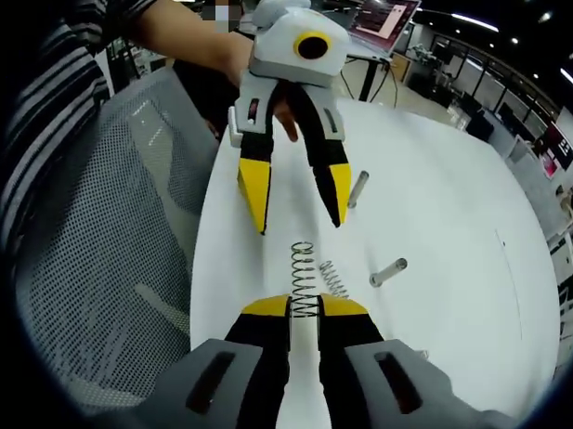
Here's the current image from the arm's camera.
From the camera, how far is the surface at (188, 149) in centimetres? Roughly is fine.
Roughly 26 centimetres.
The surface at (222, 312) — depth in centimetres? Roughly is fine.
Roughly 17 centimetres.
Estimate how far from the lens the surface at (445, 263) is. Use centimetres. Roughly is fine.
Roughly 21 centimetres.
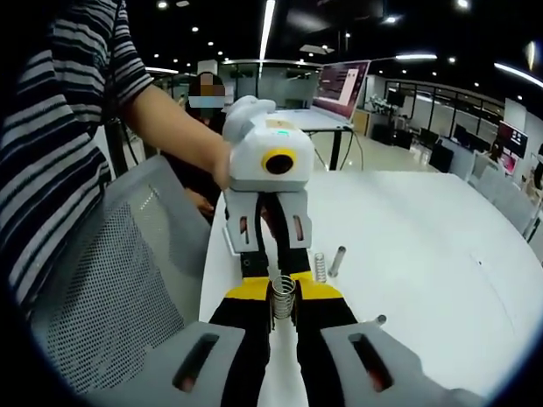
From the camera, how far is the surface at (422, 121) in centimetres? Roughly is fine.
Roughly 326 centimetres.
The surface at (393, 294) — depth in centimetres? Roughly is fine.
Roughly 22 centimetres.
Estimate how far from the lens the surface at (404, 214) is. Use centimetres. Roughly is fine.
Roughly 39 centimetres.
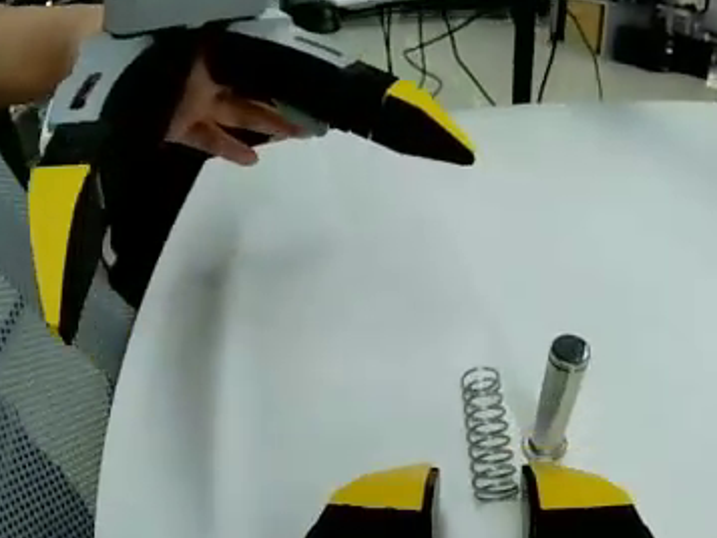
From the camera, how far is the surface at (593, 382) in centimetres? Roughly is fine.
Roughly 15 centimetres.
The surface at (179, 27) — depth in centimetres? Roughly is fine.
Roughly 15 centimetres.
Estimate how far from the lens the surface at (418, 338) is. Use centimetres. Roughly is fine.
Roughly 19 centimetres.
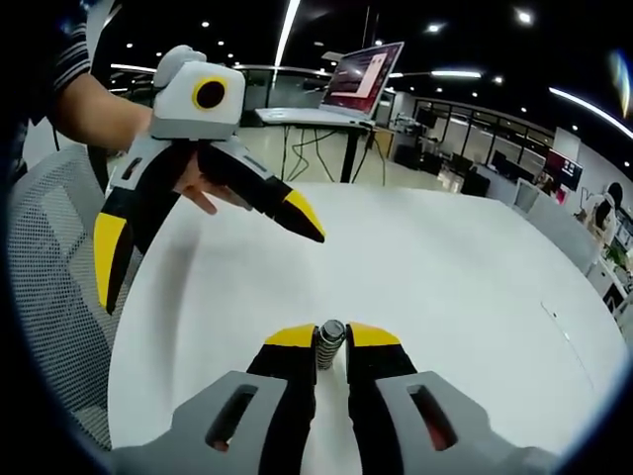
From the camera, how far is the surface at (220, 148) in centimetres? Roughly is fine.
Roughly 15 centimetres.
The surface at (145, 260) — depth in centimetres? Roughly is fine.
Roughly 19 centimetres.
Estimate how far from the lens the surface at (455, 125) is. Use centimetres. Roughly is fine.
Roughly 388 centimetres.
